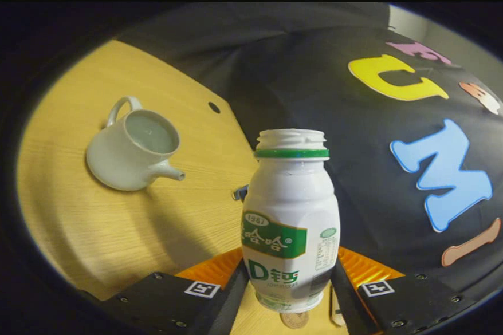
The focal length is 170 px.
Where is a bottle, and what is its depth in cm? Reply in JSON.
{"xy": [291, 224], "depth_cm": 8.1}
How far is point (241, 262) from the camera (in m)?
0.114
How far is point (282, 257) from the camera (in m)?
0.087
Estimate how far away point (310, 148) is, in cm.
8.3
